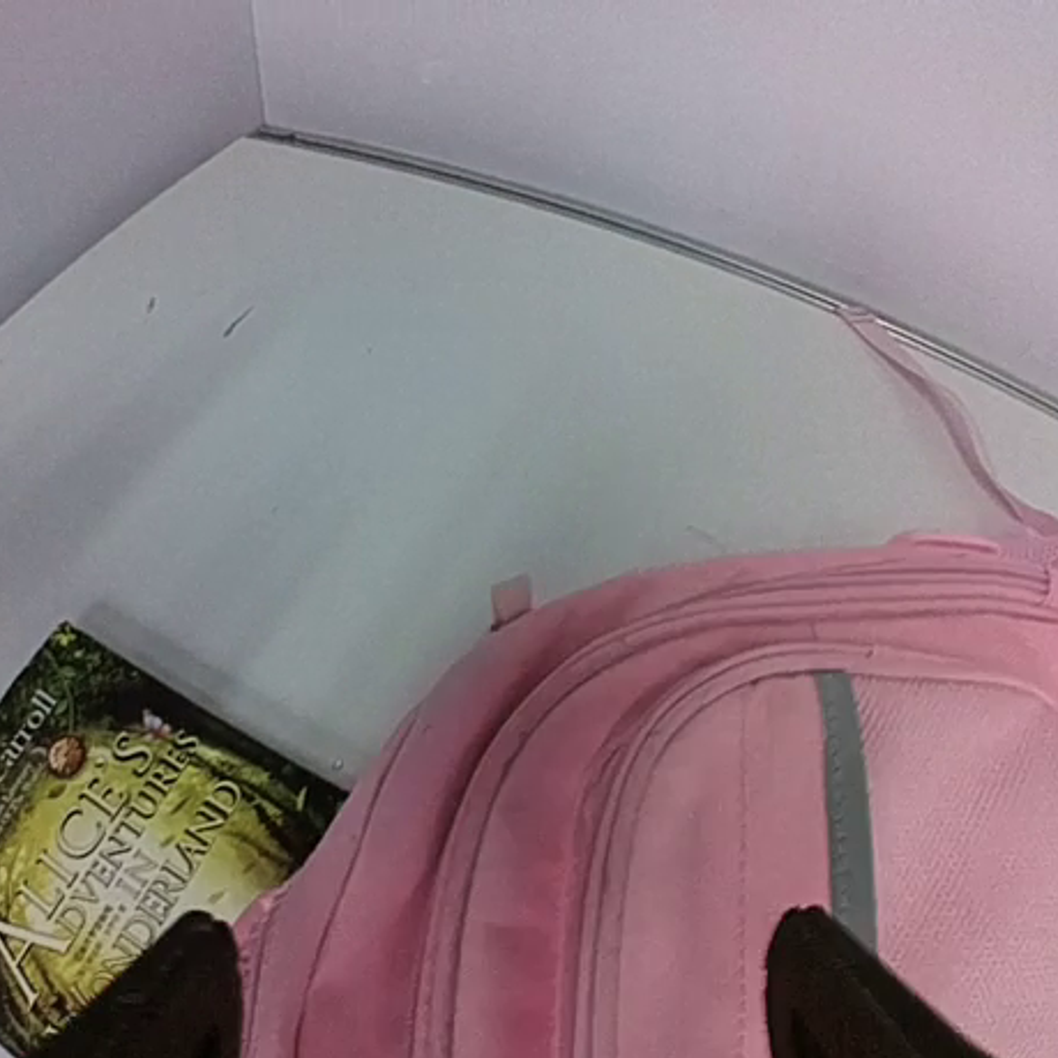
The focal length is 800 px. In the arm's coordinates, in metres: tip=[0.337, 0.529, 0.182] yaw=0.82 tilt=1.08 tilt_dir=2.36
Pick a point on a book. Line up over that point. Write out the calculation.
Book: at (104, 807)
Where the gripper would land: (507, 991)
Error right in the picture: about -0.143 m
Error up in the picture: about 0.061 m
Picture right, in the arm's axes = (cos(yaw), sin(yaw)) = (cos(0.82), sin(0.82)) = (0.682, 0.731)
Picture up, in the arm's axes = (-sin(yaw), cos(yaw)) = (-0.731, 0.682)
Move = error right * picture right + error up * picture up = -0.143 * (0.682, 0.731) + 0.061 * (-0.731, 0.682) = (-0.142, -0.063) m
New position = tip + move = (0.337, 0.529) + (-0.142, -0.063) = (0.195, 0.466) m
Length of the move = sqrt((-0.142)^2 + (-0.063)^2) = 0.155 m
Lined up before the move (within 0.02 m)? 0.155 >= 0.02, so no
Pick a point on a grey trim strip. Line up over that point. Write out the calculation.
Grey trim strip: at (847, 796)
Where the gripper would land: (507, 991)
Error right in the picture: about 0.083 m
Error up in the picture: about 0.040 m
Picture right, in the arm's axes = (cos(yaw), sin(yaw)) = (cos(0.82), sin(0.82)) = (0.682, 0.731)
Picture up, in the arm's axes = (-sin(yaw), cos(yaw)) = (-0.731, 0.682)
Move = error right * picture right + error up * picture up = 0.083 * (0.682, 0.731) + 0.040 * (-0.731, 0.682) = (0.027, 0.088) m
New position = tip + move = (0.337, 0.529) + (0.027, 0.088) = (0.364, 0.617) m
Length of the move = sqrt(0.027^2 + 0.088^2) = 0.092 m
Lined up before the move (within 0.02 m)? 0.092 >= 0.02, so no
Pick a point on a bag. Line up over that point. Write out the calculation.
Bag: at (976, 747)
Where the gripper would land: (507, 991)
Error right in the picture: about 0.125 m
Error up in the picture: about 0.051 m
Picture right, in the arm's axes = (cos(yaw), sin(yaw)) = (cos(0.82), sin(0.82)) = (0.682, 0.731)
Picture up, in the arm's axes = (-sin(yaw), cos(yaw)) = (-0.731, 0.682)
Move = error right * picture right + error up * picture up = 0.125 * (0.682, 0.731) + 0.051 * (-0.731, 0.682) = (0.048, 0.126) m
New position = tip + move = (0.337, 0.529) + (0.048, 0.126) = (0.385, 0.655) m
Length of the move = sqrt(0.048^2 + 0.126^2) = 0.135 m
Lined up before the move (within 0.02 m)? 0.135 >= 0.02, so no
